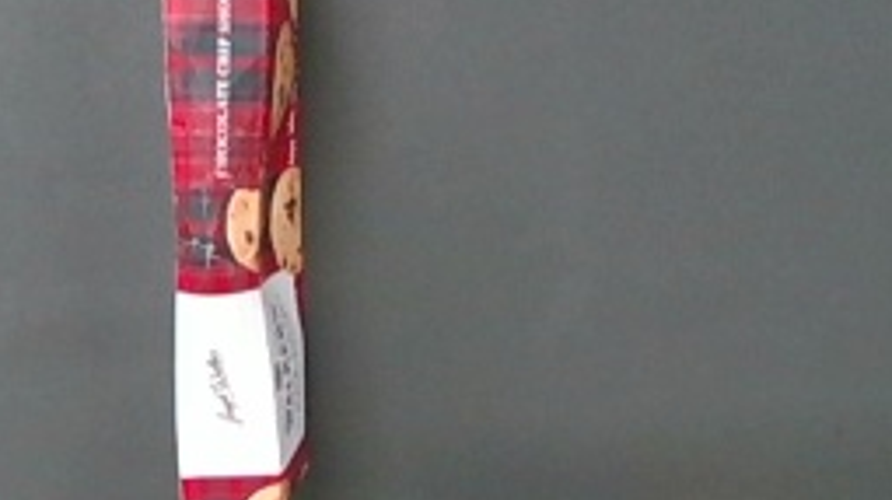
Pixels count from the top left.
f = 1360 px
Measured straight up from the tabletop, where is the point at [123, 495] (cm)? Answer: Around 0.0cm
